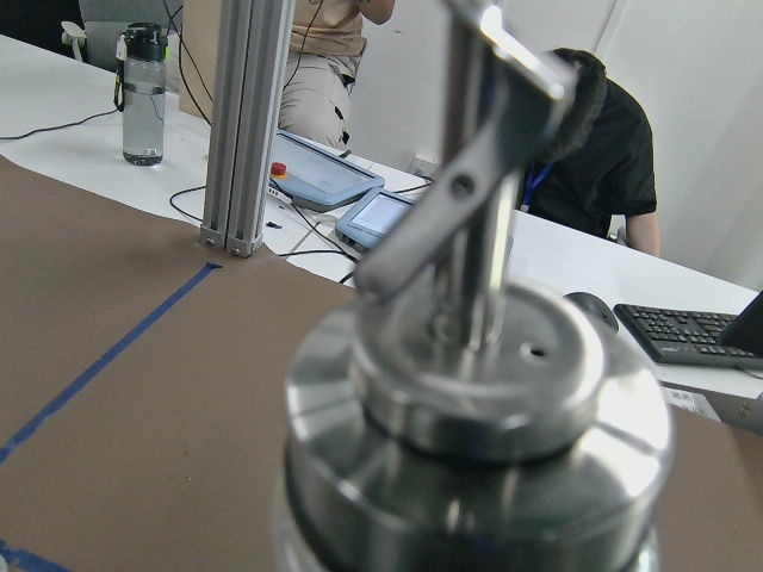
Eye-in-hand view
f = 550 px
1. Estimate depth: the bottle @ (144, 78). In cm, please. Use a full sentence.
In camera coordinates, the bottle @ (144, 78) has a depth of 93.9cm.
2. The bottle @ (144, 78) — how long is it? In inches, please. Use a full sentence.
Tip to tip, the bottle @ (144, 78) measures about 9.5in.
